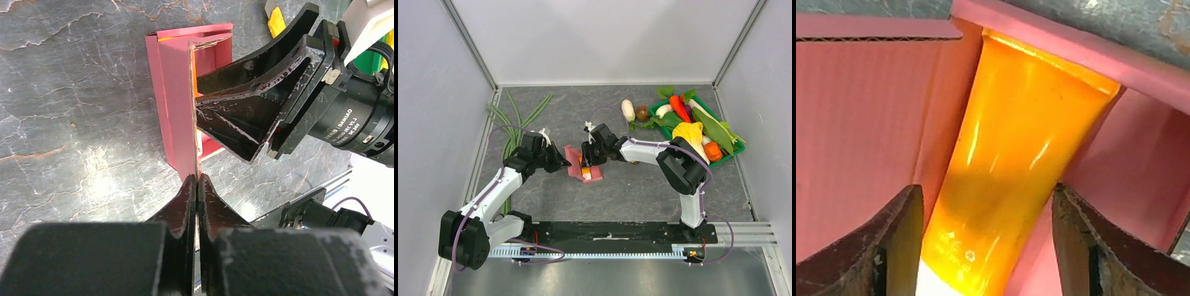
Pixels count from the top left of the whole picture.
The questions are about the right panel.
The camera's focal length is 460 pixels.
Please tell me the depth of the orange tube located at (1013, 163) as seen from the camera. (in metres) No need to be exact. Somewhere near 0.14 metres.
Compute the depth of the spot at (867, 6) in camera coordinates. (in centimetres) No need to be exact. About 17 centimetres from the camera.
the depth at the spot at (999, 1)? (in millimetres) The spot at (999, 1) sits about 139 millimetres away.
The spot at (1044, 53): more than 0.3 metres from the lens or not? no
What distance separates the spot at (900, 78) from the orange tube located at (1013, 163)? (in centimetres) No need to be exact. 4 centimetres
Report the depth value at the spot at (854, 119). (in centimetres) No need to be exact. About 12 centimetres.
